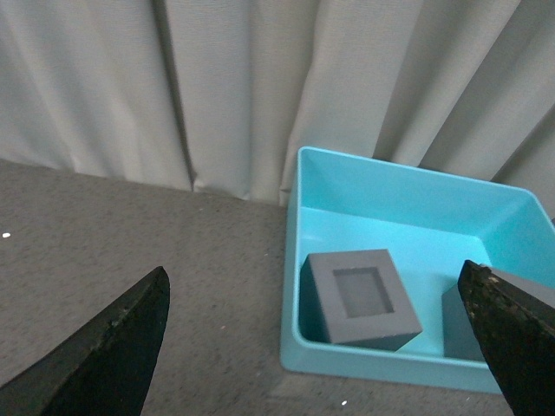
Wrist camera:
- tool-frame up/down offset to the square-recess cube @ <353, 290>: Down by 17 cm
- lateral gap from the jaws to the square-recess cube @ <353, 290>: Right by 6 cm
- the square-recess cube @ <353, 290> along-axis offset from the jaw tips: 17 cm
